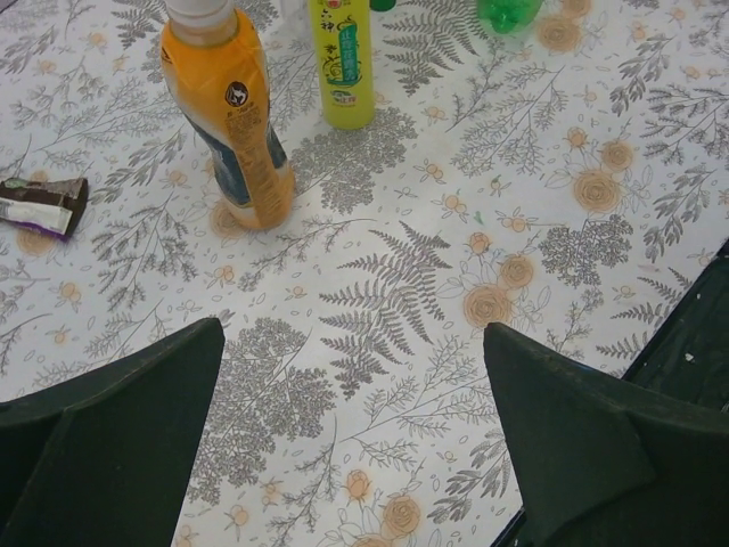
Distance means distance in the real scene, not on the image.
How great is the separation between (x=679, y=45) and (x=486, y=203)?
0.842 ft

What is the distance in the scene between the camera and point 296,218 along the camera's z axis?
0.401 meters

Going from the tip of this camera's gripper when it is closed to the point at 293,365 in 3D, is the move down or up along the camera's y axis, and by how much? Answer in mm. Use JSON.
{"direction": "down", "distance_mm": 54}

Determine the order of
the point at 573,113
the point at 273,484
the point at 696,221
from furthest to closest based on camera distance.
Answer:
the point at 573,113, the point at 696,221, the point at 273,484

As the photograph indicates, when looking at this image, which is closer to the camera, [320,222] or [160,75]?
[320,222]

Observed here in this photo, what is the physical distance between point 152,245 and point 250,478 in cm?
21.8

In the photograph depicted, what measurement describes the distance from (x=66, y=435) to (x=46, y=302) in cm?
39.3

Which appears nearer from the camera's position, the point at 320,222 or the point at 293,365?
the point at 293,365

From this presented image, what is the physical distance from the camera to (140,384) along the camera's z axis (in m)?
0.095

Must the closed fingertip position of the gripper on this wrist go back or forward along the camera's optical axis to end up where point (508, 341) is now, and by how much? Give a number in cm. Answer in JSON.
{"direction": "back", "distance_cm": 2.2}

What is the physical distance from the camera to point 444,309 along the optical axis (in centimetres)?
37.3

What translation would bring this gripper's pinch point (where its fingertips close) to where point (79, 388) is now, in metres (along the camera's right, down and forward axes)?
(-0.054, 0.004, -0.061)

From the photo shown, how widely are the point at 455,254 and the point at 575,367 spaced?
287mm

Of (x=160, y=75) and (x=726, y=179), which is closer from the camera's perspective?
(x=726, y=179)

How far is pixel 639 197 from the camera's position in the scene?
15.36 inches

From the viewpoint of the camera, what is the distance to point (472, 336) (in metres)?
0.366

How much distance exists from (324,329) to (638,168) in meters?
0.316

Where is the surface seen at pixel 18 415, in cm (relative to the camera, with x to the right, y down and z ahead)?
(-5.4, 2.2, 7.1)

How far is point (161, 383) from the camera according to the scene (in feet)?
0.346

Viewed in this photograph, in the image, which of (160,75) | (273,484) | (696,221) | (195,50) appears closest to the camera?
(195,50)

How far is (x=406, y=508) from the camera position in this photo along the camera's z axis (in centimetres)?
33.5

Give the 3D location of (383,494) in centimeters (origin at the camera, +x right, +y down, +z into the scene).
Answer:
(2.1, 16.5, 33.9)

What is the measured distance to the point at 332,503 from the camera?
0.339 meters

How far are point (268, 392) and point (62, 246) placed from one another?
9.29 inches

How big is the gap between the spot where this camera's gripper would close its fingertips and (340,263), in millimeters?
241

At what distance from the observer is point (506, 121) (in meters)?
0.416

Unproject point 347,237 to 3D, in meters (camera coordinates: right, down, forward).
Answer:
(-0.007, -0.035, 0.393)
